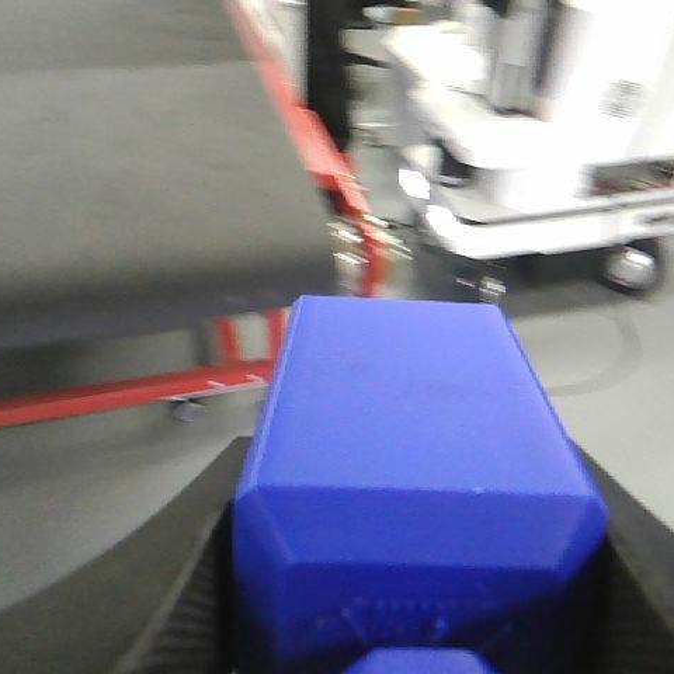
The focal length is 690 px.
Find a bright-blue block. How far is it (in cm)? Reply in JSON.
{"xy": [417, 501], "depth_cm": 8.5}
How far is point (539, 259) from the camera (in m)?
2.112
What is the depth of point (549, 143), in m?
1.696
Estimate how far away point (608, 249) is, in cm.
206.9
